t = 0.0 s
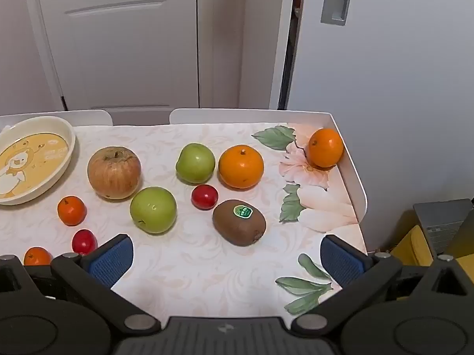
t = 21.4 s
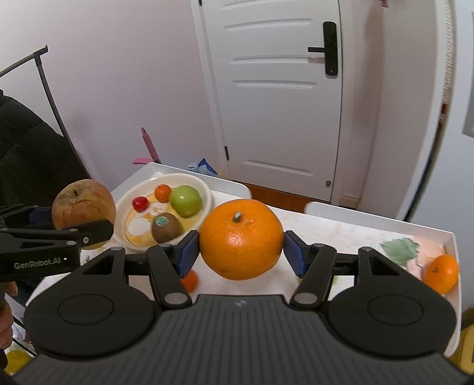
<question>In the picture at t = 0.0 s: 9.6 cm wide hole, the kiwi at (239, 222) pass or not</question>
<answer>Yep.</answer>
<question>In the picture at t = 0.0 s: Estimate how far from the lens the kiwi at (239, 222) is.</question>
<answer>32.0 cm from the camera.</answer>
